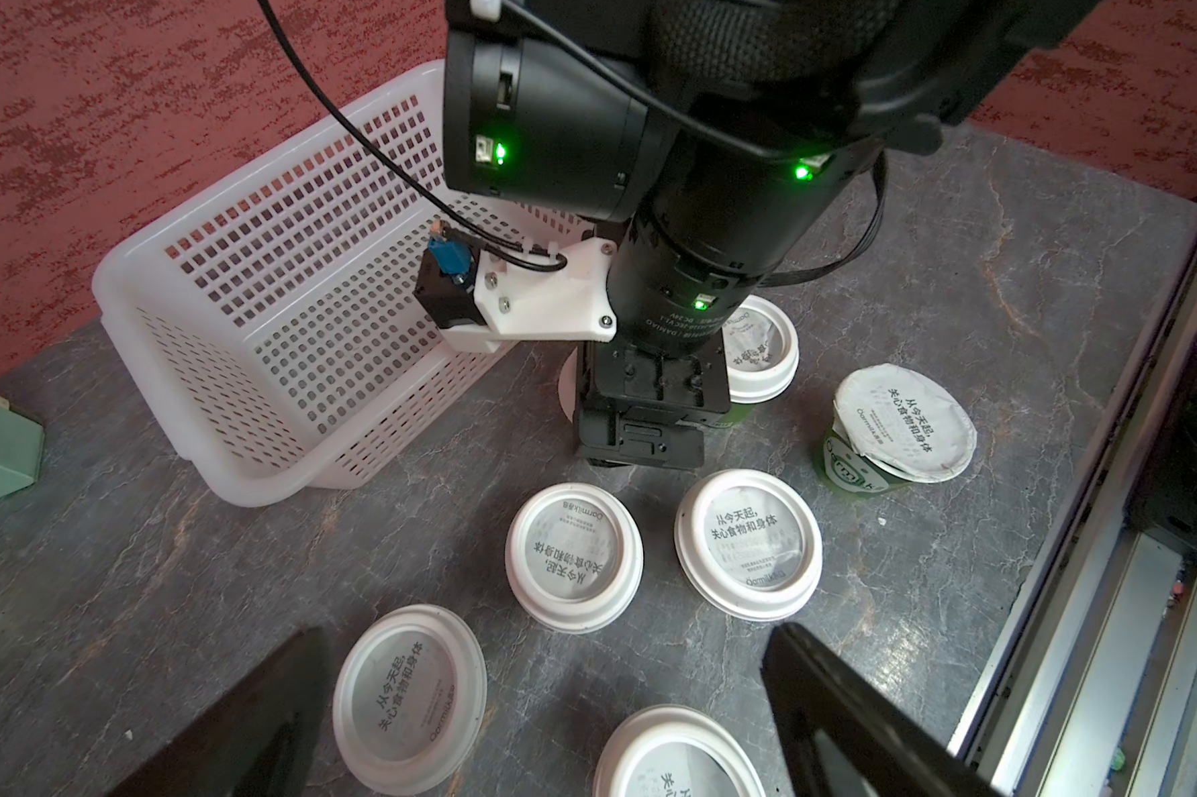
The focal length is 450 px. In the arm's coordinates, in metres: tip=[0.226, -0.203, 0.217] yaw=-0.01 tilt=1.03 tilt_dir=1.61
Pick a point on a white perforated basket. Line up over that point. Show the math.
White perforated basket: at (291, 362)
Spot straight below the gripper: (575, 675)
Offset right in the image ~ -0.240 m
Offset up in the image ~ 0.222 m
Image right, in the arm's axes = (cos(yaw), sin(yaw)) = (cos(-0.01), sin(-0.01)) = (1.000, -0.010)
Image up, in the arm's axes = (-sin(yaw), cos(yaw)) = (0.010, 1.000)
Move = offset right * image right + offset up * image up = -0.240 * (1.000, -0.010) + 0.222 * (0.010, 1.000) = (-0.238, 0.224) m
New position = tip + move = (0.226, -0.203) + (-0.238, 0.224) = (-0.012, 0.021) m
Distance to move = sqrt((-0.238)**2 + 0.224**2) = 0.327 m
Already lined up (within 0.02 m)? 0.327 >= 0.02, so no
